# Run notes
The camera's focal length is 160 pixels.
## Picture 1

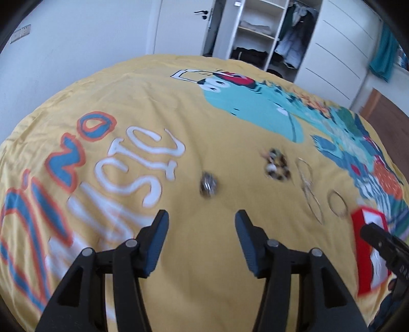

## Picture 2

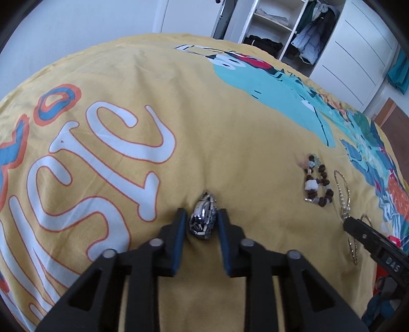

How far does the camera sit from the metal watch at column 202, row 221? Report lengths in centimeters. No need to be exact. 10 cm.
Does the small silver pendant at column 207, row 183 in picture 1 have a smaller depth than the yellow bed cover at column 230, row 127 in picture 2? No.
